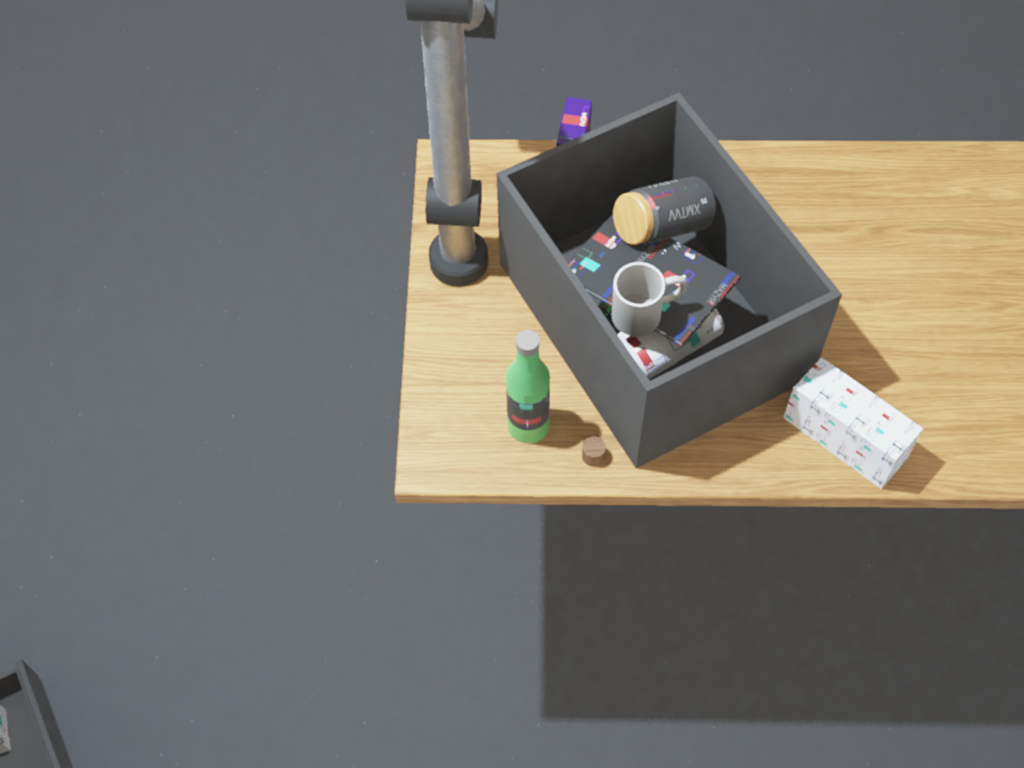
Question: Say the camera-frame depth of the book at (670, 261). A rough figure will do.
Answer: In camera coordinates, the book at (670, 261) has a depth of 1.9 meters.

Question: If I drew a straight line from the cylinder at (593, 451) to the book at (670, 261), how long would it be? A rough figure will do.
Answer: The 3D distance between the cylinder at (593, 451) and the book at (670, 261) comes to 0.3 meters.

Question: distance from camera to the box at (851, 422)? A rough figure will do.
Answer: The distance between the lens and the box at (851, 422) is 1.8 meters.

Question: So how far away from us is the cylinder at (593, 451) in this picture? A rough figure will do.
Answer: Measured from the camera, the cylinder at (593, 451) is 1.9 meters away.

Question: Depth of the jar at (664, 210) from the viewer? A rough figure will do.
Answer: The jar at (664, 210) has a depth from the camera of 1.9 meters.

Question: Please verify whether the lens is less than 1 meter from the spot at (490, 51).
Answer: No.

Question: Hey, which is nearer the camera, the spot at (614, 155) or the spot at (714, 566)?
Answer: Out of the spot at (614, 155) and the spot at (714, 566), closest to the camera is the spot at (614, 155).

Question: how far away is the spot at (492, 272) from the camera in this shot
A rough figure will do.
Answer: The depth of the spot at (492, 272) is 2.1 meters.

